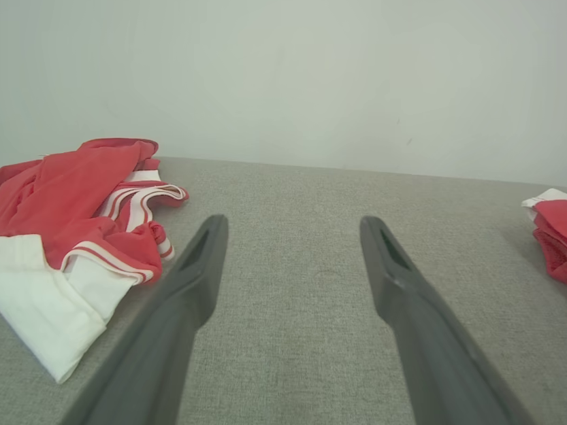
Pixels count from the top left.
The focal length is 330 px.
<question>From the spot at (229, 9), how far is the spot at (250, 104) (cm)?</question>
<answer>Around 15.8 cm, point to point.</answer>
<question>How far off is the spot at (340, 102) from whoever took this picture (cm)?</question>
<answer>About 62.9 cm from the camera.</answer>
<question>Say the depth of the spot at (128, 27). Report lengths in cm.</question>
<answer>The spot at (128, 27) sits about 57.3 cm away.</answer>
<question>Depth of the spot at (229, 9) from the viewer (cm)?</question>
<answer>55.9 cm, roughly.</answer>
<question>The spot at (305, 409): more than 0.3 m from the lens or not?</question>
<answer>nope</answer>
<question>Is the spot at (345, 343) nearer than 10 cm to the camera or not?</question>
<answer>nope</answer>
